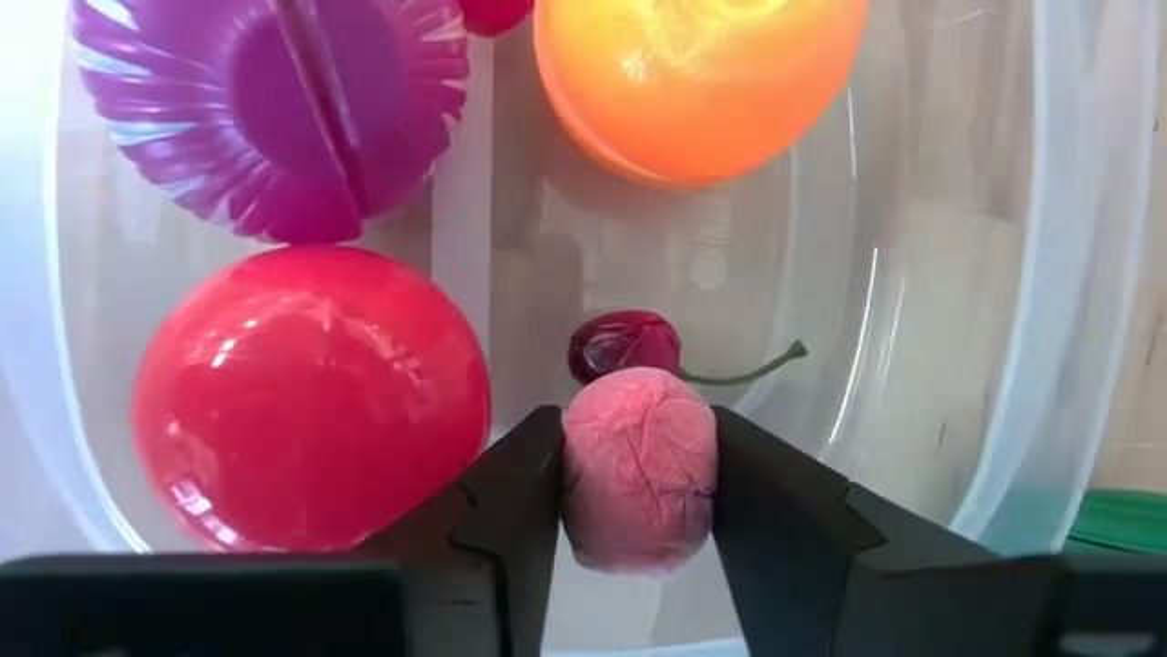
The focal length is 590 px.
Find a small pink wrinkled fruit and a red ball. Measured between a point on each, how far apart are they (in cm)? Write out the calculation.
Small pink wrinkled fruit: pixel (635, 479), depth ~ 8.7 cm
Red ball: pixel (312, 395), depth ~ 8.4 cm
Difference in the image plane ~ 4.8 cm
Depth difference = 8.7 - 8.4 = 0.3 cm
Straight-line distance = sqrt(difference in the image plane**2 + depth difference**2) = sqrt(4.8**2 + 0.3**2) = 4.8 cm
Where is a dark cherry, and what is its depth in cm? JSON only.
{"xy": [620, 342], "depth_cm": 11.4}
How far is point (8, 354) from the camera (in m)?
0.116
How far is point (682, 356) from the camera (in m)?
0.131
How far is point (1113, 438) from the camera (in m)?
0.150
